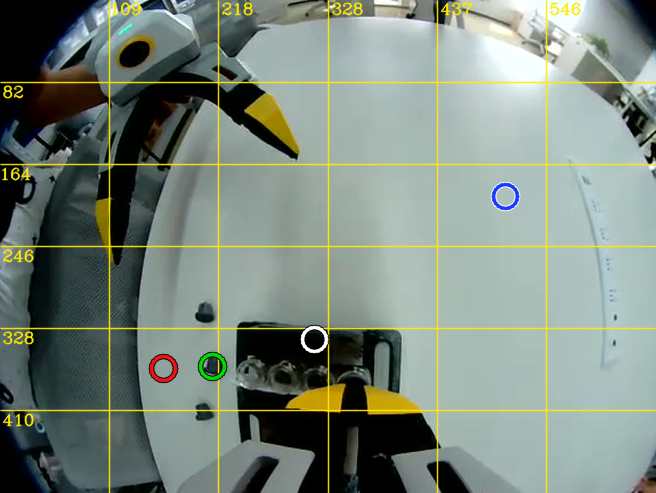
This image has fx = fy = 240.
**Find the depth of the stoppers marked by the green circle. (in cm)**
That's 17.8 centimeters.

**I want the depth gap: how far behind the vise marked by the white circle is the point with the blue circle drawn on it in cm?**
The point with the blue circle drawn on it sits 5.6 centimeters further back.

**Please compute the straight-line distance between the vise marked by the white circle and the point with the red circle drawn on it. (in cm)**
Close to 19.2 centimeters.

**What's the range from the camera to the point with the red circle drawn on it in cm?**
The point with the red circle drawn on it sits about 19.4 centimeters away.

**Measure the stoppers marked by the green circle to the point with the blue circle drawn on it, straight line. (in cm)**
Roughly 33.0 centimeters in a straight line.

